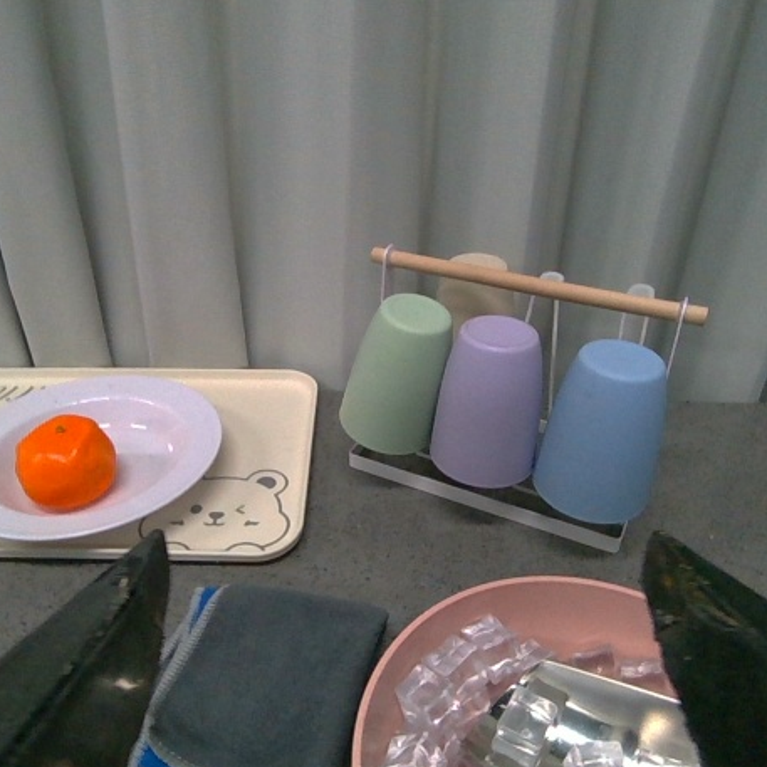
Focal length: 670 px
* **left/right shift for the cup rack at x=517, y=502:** right by 13.1 cm
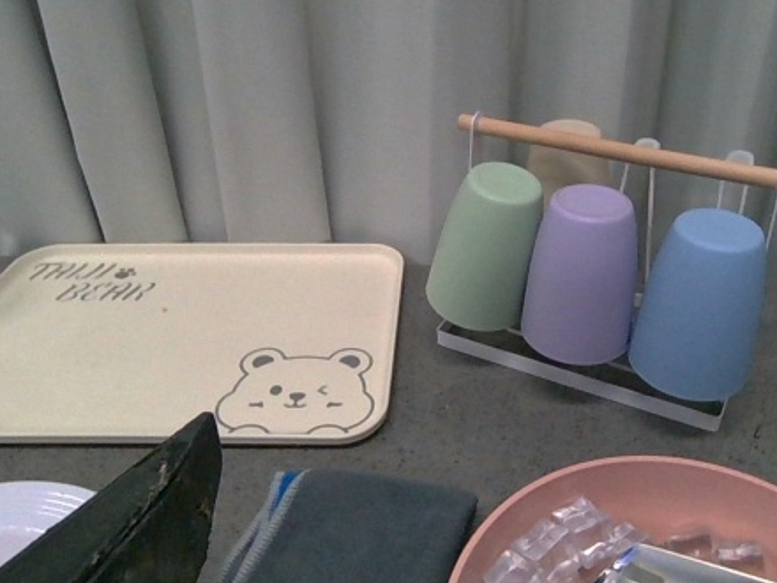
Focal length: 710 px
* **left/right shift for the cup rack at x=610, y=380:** right by 12.0 cm
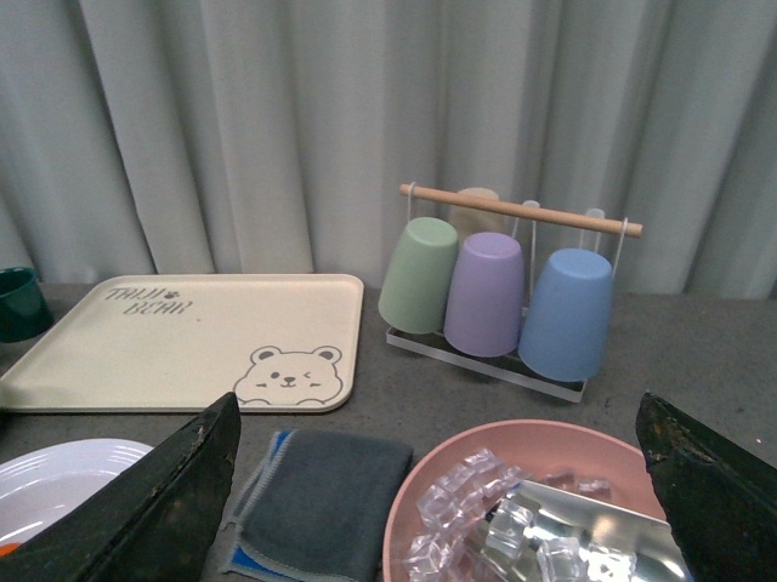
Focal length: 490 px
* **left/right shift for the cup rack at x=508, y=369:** right by 11.9 cm
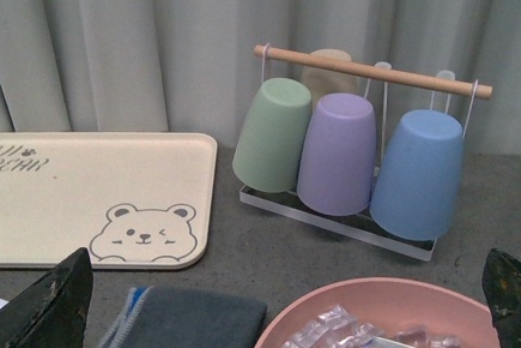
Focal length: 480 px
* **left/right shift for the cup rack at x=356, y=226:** right by 12.0 cm
